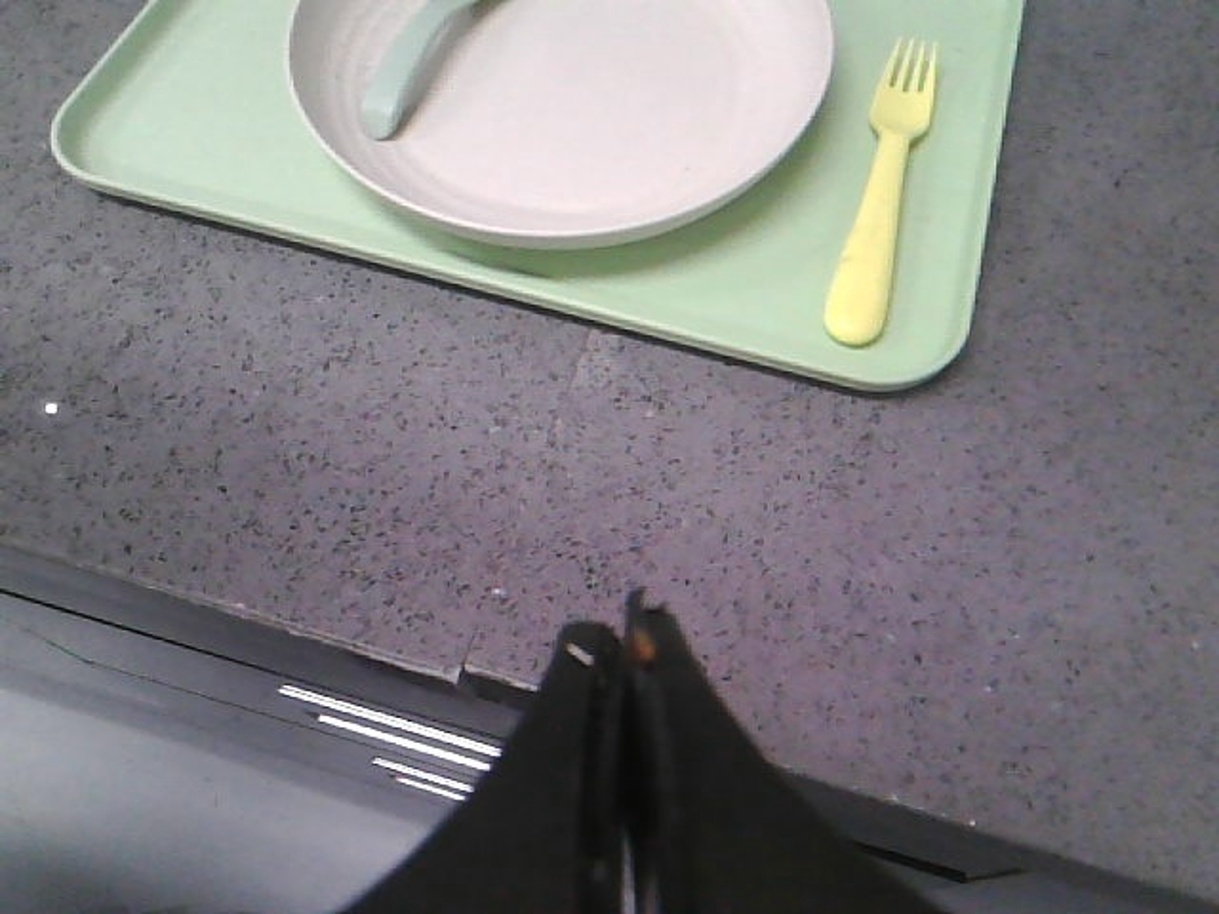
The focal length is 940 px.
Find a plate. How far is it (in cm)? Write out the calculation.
Location: (578, 122)
Edge pixels: (307, 123), (808, 123)
Size in the image = 808 − 307 = 501 px
True size ≈ 19.3 cm
Distance = focal length × true size / size in the image = 940 × 19.3 / 501 = 36.2 cm
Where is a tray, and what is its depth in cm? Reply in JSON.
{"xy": [183, 122], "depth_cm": 40.2}
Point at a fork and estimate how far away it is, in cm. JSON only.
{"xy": [858, 303], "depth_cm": 34.4}
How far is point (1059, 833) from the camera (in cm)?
26.7
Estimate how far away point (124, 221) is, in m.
0.380
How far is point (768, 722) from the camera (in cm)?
28.3
